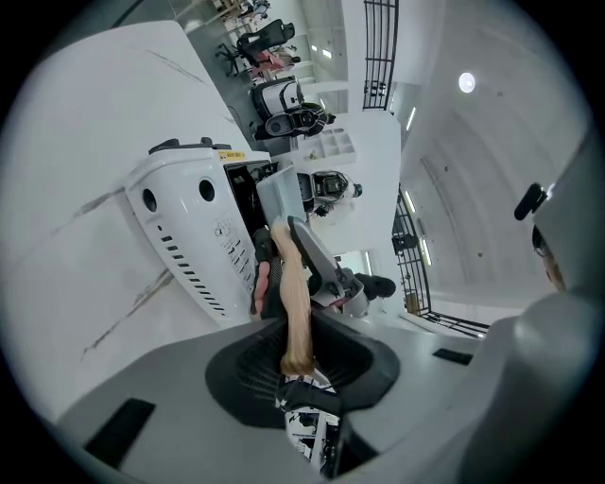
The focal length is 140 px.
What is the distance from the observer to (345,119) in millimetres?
2932

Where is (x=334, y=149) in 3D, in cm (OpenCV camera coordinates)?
(67.6, -195.2, 271.5)

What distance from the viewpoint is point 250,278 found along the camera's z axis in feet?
0.626

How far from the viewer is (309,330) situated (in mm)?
92

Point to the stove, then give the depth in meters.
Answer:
[189, 241], 0.115 meters

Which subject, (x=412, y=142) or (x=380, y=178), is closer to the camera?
(x=380, y=178)

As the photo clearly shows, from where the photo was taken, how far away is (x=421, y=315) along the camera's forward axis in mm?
2946

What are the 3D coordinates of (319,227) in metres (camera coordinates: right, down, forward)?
(0.299, -0.247, 2.564)

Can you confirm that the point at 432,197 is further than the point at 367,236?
Yes

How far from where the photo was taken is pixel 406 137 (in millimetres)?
3944

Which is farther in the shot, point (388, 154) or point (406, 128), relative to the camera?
point (406, 128)

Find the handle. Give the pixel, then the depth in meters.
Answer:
(296,293), 0.103 meters

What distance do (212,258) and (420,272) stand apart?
4744 mm

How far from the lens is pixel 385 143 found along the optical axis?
8.757 ft

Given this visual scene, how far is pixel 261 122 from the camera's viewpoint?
2.541 meters

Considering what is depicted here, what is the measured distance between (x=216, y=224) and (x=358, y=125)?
4.220 meters

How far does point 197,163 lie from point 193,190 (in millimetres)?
31

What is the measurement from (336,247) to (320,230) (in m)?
0.411

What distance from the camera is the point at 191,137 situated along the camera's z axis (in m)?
0.176
